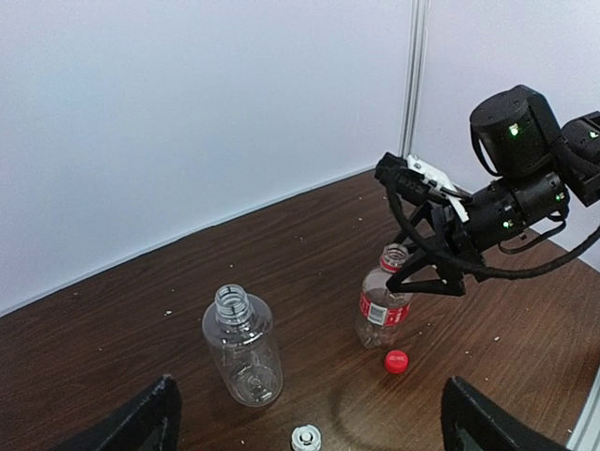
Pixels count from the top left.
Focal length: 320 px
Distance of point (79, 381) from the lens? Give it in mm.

Somewhere near 341 millimetres.

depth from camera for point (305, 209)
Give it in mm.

Point (305, 209) sits about 686 millimetres away.

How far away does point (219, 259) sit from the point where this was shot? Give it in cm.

Close to 55.7 centimetres.

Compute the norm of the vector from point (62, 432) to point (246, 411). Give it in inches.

I'd say 10.4 inches.

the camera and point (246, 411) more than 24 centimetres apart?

Yep.

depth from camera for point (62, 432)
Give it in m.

It's about 0.273 metres away.

